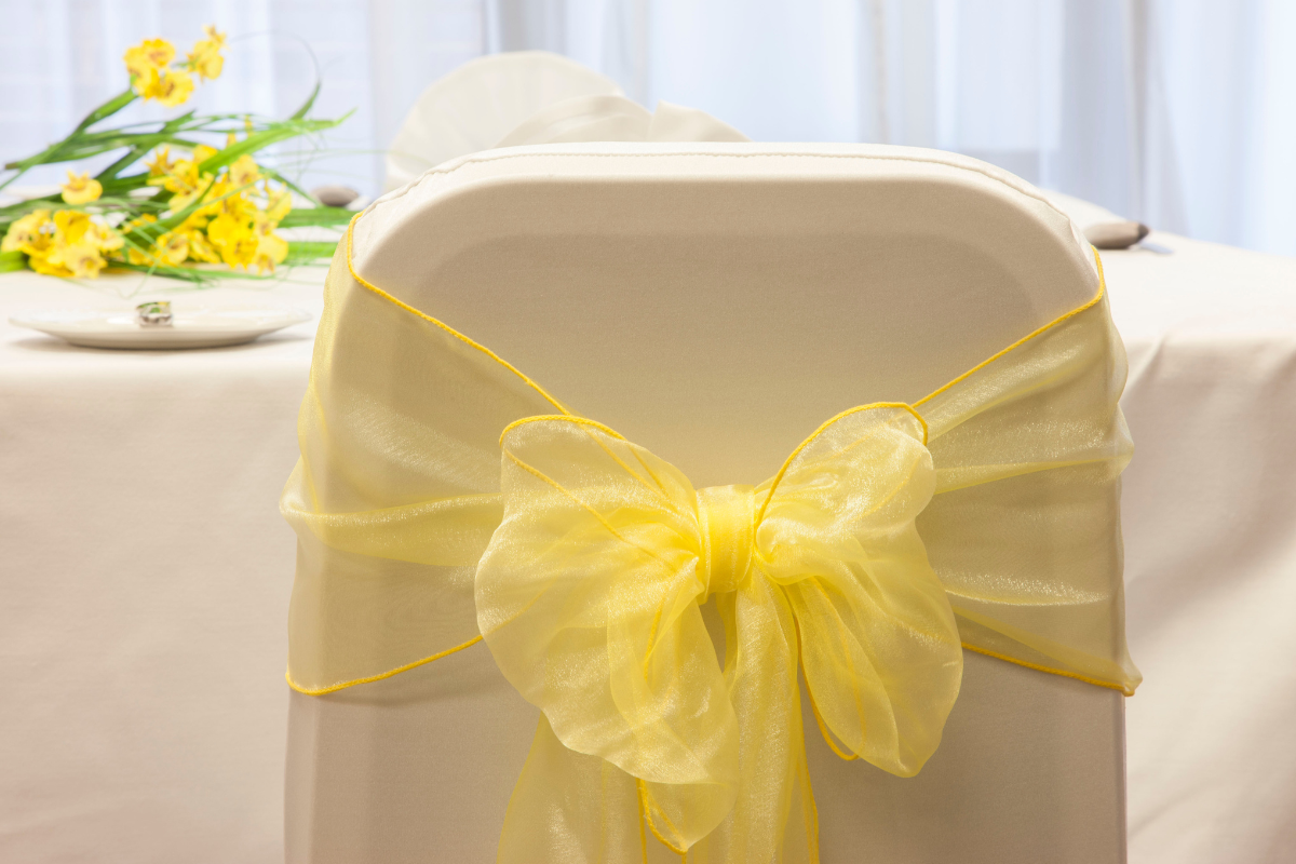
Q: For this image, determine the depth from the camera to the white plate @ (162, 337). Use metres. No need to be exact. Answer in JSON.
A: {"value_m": 0.88}
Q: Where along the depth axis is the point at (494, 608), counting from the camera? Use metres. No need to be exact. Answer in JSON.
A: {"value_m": 0.60}
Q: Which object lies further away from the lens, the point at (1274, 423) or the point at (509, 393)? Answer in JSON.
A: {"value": "point at (1274, 423)"}
